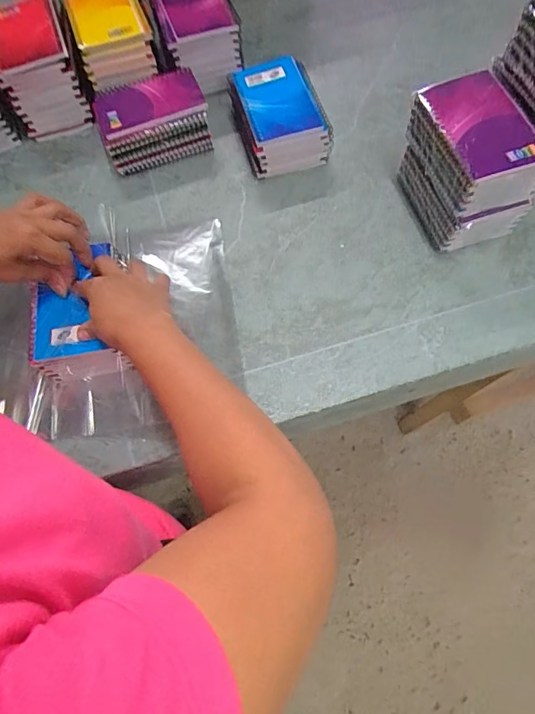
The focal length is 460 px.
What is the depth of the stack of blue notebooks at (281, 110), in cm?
59.6
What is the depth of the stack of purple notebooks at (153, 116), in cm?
62.2
